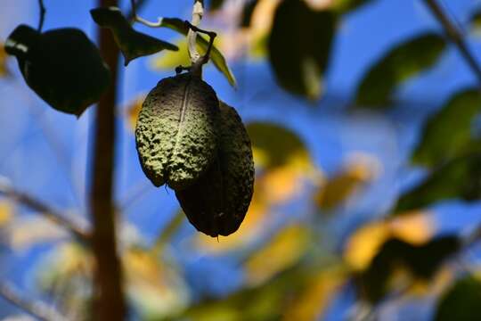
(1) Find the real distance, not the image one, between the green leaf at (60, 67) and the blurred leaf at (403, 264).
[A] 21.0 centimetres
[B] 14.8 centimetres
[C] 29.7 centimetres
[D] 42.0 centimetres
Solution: D
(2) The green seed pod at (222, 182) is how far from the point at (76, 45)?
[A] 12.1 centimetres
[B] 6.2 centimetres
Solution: A
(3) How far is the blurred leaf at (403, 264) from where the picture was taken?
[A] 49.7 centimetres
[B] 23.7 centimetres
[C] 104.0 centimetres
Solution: C
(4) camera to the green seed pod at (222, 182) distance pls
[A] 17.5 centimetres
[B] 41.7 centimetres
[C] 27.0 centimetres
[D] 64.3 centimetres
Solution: D
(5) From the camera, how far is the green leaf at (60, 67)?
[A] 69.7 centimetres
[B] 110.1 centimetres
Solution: A
